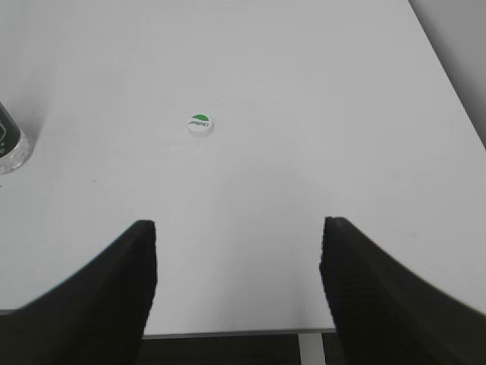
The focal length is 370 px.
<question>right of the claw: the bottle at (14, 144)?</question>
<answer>no</answer>
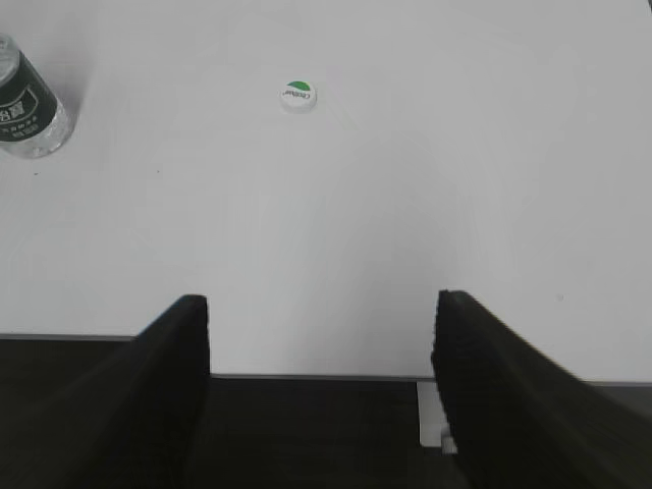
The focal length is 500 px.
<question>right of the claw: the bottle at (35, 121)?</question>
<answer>no</answer>
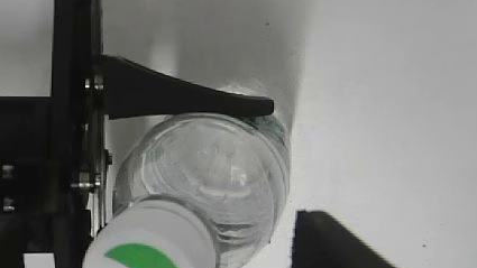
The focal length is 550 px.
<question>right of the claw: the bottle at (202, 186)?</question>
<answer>yes</answer>
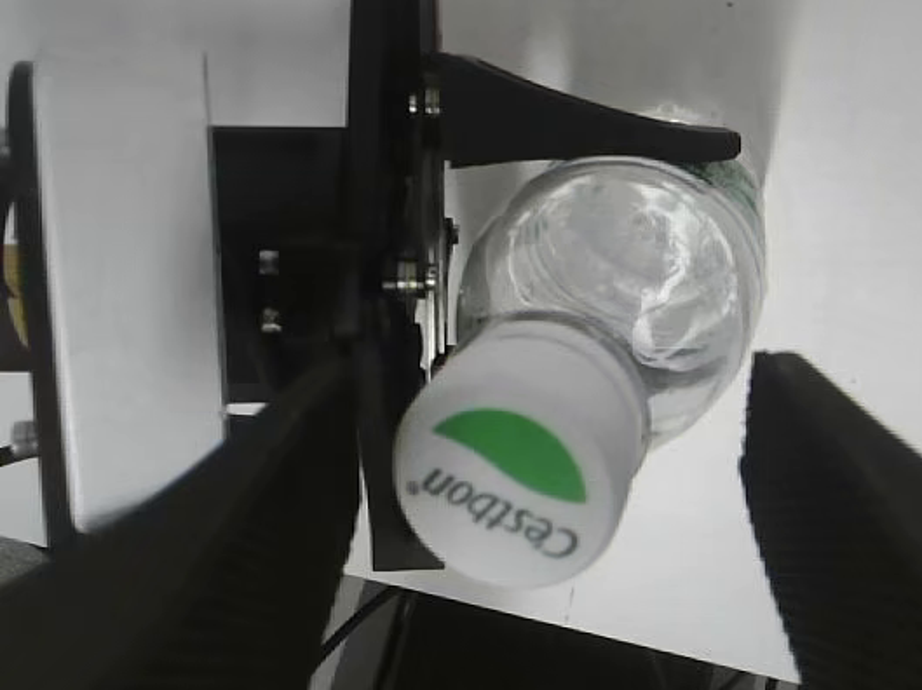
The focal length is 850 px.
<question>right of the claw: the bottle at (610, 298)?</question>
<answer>yes</answer>
